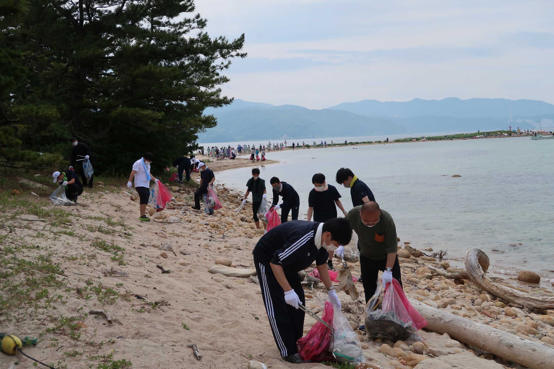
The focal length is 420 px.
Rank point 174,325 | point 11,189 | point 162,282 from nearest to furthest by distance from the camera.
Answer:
point 174,325, point 162,282, point 11,189

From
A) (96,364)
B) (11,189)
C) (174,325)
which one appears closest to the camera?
(96,364)

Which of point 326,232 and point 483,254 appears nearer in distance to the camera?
point 326,232

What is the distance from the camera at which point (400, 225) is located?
48.7 feet

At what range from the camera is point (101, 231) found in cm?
723

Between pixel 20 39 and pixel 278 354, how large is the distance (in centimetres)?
1404

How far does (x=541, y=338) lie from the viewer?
17.3ft

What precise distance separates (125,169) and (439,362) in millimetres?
14167

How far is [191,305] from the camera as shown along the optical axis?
5.01m

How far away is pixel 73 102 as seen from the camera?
15.3 meters

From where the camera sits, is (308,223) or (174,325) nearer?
(308,223)

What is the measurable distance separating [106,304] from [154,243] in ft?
10.3

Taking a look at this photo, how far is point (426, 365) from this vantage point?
4098 millimetres

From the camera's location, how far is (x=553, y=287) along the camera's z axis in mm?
8195

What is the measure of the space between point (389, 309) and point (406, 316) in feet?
0.68

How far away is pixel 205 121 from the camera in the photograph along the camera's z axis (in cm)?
1709

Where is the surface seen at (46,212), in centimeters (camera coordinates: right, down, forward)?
(-410, 50, 755)

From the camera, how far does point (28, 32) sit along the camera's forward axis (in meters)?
13.5

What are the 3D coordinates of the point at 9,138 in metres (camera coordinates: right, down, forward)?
(-5.76, -1.00, 9.11)

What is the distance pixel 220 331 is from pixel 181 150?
16.0m

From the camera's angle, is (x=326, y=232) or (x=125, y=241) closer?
(x=326, y=232)

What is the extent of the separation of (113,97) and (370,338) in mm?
13993

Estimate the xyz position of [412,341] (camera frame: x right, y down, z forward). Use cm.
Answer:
(151, 176, 474)
